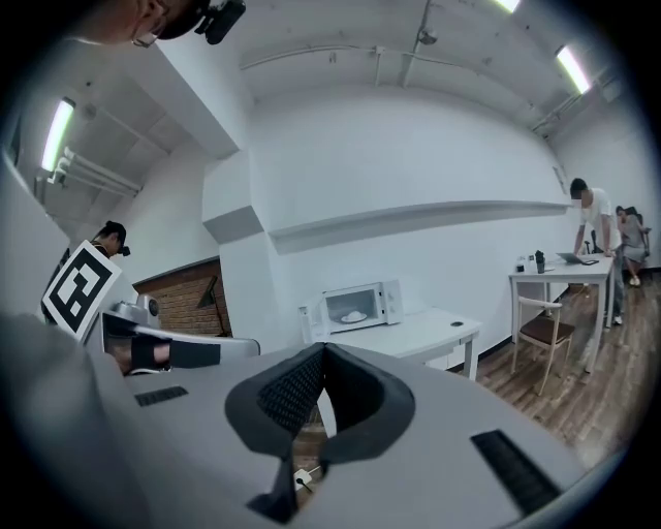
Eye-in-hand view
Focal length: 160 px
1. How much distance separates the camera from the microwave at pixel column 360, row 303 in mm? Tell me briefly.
Estimated at 1065 millimeters.
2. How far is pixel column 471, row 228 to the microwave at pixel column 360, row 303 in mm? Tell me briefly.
Around 1211 millimeters, point to point.
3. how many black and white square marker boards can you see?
there's one, over on the left.
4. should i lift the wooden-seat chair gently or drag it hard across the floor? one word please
gently
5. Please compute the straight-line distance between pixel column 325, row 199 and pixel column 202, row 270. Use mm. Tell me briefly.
Straight line: 1229 millimeters.
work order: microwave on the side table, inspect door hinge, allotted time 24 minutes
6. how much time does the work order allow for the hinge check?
24 minutes
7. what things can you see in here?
there's a microwave, white tables, a chair, a laptop, a black and white marker board, a gripper and a few people.
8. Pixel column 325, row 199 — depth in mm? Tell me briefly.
1024 millimeters.
